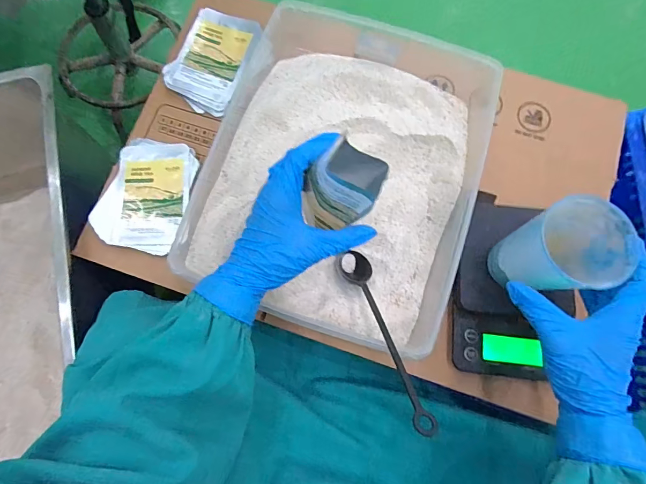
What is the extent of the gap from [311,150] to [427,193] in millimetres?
200

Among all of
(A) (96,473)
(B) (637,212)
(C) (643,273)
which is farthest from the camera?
(B) (637,212)

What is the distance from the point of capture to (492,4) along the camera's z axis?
56.21 inches

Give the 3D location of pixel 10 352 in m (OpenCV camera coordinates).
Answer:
(-0.570, 0.201, 0.665)

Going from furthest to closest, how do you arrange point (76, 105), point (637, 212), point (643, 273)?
point (76, 105), point (637, 212), point (643, 273)

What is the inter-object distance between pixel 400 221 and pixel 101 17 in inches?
29.77

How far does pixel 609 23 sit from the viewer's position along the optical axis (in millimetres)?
1440

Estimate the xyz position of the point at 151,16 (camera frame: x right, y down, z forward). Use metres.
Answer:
(-0.399, -0.523, 0.876)

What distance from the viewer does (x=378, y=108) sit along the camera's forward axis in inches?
20.14

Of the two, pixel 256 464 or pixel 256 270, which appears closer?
pixel 256 270

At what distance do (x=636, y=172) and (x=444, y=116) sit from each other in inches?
11.15

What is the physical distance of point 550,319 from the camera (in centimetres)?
35.6

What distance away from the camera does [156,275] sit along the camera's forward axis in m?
0.480

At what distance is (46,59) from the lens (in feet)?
3.551

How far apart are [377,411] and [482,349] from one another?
14.3 centimetres

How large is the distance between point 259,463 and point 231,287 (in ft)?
0.610

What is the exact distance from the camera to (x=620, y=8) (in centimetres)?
139.5

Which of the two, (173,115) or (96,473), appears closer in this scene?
(96,473)

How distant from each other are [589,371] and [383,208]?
9.63 inches

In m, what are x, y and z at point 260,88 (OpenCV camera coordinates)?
(-0.081, -0.197, 0.499)

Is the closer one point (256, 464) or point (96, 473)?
point (96, 473)

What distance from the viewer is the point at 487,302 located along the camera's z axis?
45.7 centimetres

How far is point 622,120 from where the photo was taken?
0.570 meters
